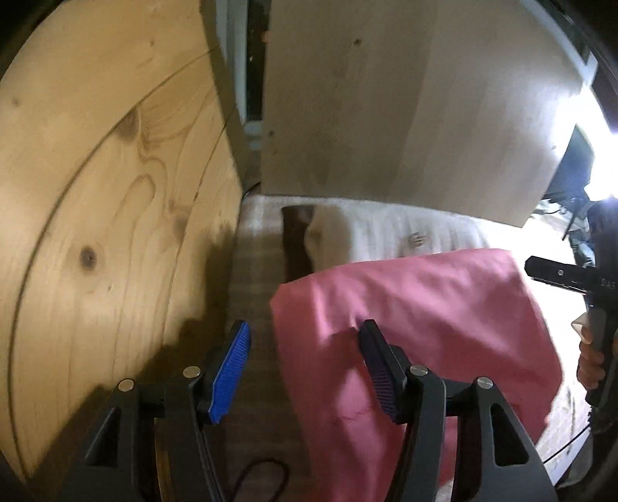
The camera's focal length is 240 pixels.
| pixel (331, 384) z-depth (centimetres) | 10.7 |
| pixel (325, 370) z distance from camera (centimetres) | 11.2 |
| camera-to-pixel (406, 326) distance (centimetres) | 12.5 |
